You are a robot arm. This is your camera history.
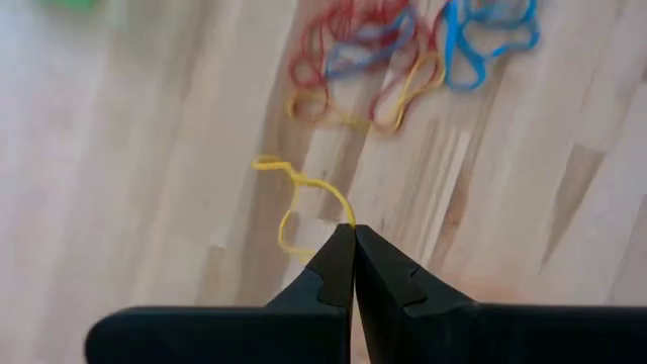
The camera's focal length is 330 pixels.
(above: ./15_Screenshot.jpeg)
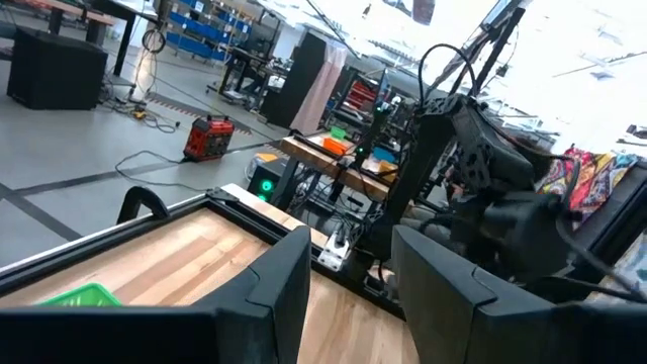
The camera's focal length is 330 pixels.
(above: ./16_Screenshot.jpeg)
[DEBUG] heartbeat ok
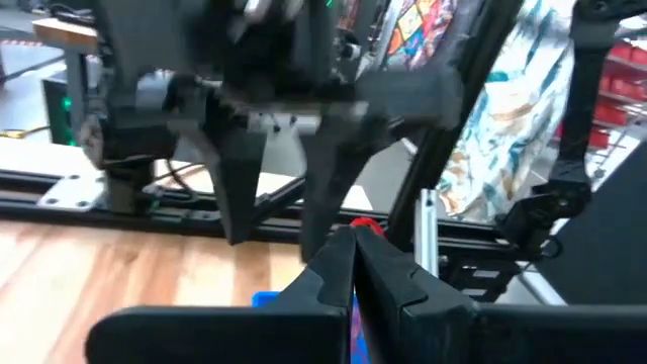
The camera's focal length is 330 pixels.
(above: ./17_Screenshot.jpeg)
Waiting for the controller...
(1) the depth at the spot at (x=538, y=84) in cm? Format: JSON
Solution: {"result_cm": 207.3}
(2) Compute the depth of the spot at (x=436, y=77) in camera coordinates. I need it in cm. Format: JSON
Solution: {"result_cm": 12.0}
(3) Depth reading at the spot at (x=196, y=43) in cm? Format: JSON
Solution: {"result_cm": 12.2}
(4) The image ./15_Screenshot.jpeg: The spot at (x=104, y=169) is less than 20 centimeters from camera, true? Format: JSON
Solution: {"result": false}
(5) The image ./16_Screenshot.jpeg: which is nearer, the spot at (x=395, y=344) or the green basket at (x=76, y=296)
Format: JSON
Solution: {"result": "green basket at (x=76, y=296)"}
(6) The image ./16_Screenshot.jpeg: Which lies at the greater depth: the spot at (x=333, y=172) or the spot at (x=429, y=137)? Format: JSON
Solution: {"result": "spot at (x=333, y=172)"}
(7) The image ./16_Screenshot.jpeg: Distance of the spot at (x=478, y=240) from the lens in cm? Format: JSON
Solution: {"result_cm": 37.9}
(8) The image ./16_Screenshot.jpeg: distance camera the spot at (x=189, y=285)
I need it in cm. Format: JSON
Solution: {"result_cm": 51.2}
